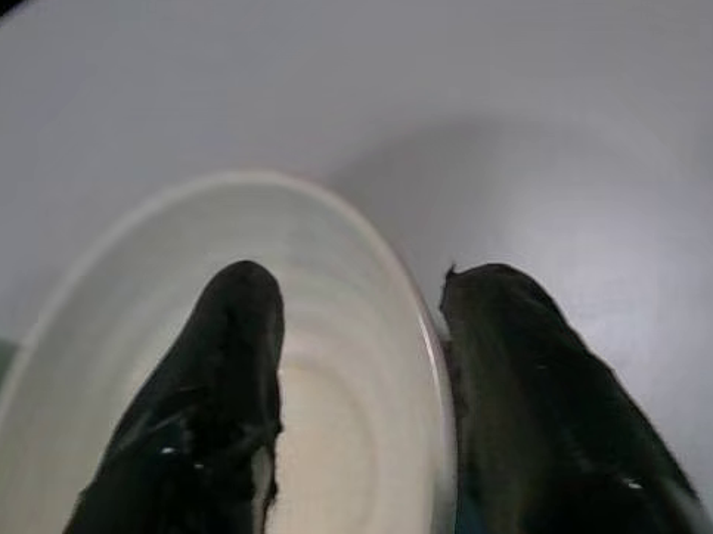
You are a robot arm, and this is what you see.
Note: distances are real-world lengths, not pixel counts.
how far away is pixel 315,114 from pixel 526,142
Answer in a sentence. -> The actual distance between pixel 526,142 and pixel 315,114 is close to 10.1 centimeters.
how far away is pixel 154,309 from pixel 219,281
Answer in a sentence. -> The actual distance between pixel 219,281 and pixel 154,309 is close to 11.4 centimeters.
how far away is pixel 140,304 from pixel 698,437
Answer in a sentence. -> The actual distance between pixel 698,437 and pixel 140,304 is close to 16.3 centimeters.
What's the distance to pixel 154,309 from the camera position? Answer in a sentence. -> The distance between the lens and pixel 154,309 is 19.8 centimeters.
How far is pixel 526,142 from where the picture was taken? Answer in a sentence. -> The depth at pixel 526,142 is 19.8 centimeters.
